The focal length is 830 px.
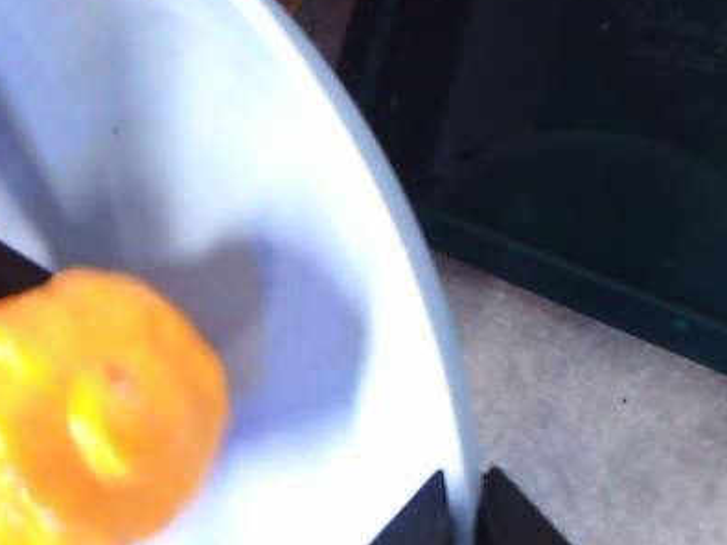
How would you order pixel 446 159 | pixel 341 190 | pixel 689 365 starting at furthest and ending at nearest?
pixel 446 159
pixel 689 365
pixel 341 190

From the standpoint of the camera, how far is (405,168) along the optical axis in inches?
9.68

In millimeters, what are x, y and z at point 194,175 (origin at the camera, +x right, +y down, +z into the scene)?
(-29, -17, 148)

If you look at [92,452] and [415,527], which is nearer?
[415,527]

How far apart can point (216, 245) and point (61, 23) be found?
0.150 feet

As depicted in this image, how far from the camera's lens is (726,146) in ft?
0.611

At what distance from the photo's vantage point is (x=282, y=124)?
13.0cm

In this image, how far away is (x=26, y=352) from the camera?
0.129m

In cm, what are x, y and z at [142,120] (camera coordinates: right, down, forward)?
(-3.8, -2.6, 15.2)

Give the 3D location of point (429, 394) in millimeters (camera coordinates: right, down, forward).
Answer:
(7, 14, 93)

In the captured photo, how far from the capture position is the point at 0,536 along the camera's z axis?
0.128 metres

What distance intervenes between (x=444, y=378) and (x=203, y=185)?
2.83 inches

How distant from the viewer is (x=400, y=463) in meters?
0.127

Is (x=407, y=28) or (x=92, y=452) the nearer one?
(x=92, y=452)

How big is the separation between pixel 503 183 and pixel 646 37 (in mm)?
52

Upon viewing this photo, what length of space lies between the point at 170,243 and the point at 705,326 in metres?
0.120

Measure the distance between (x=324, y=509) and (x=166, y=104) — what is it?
73mm

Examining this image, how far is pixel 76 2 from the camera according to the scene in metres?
0.146

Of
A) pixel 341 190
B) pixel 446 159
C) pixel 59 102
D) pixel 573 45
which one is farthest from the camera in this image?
pixel 446 159

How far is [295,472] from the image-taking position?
14.5 cm

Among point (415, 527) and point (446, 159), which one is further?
point (446, 159)

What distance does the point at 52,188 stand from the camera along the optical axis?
174mm

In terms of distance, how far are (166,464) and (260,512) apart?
25mm
